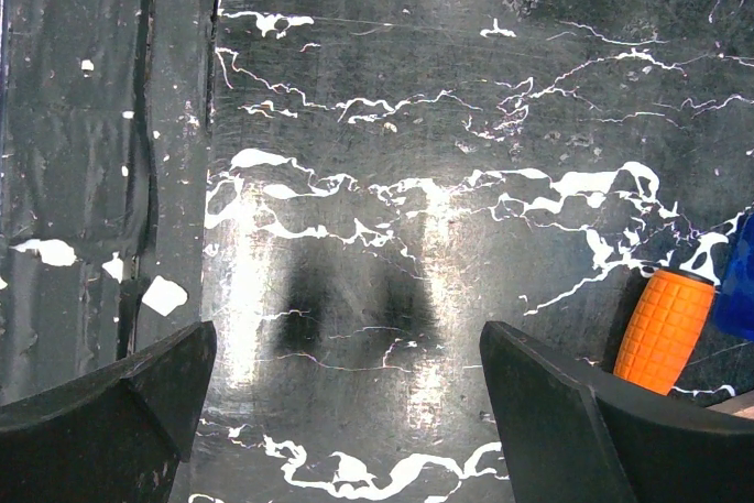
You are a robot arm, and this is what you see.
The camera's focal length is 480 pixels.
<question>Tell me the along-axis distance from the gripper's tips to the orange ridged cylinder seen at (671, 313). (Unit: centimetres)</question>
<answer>3.5 cm</answer>
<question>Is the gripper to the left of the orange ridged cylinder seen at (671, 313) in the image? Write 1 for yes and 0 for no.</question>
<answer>1</answer>
